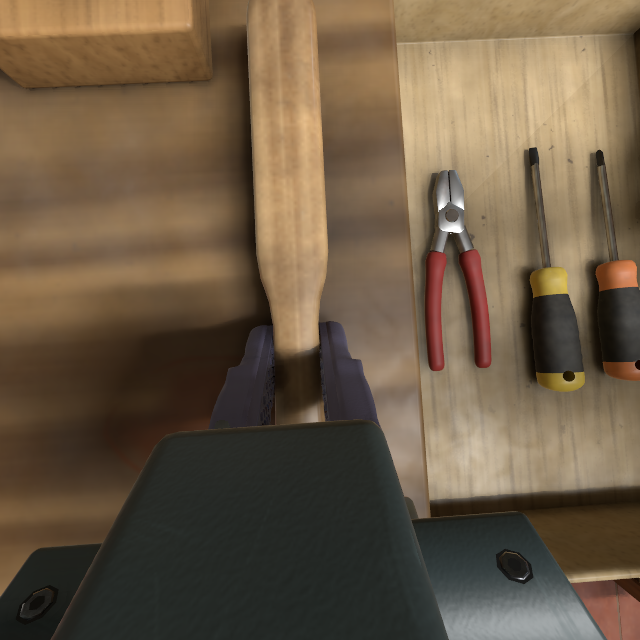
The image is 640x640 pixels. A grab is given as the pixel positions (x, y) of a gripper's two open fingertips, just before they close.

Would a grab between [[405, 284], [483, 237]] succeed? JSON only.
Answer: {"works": true}

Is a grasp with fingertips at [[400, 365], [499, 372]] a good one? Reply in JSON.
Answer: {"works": false, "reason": "off_balance"}

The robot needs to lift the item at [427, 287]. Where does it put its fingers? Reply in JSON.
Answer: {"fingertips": [[411, 272], [489, 269]]}

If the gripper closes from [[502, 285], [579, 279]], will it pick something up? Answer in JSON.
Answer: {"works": true}

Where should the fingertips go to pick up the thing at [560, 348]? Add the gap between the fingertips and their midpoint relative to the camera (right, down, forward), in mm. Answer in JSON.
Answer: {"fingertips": [[503, 277], [582, 301]], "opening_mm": 72, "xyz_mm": [196, -26, 313]}

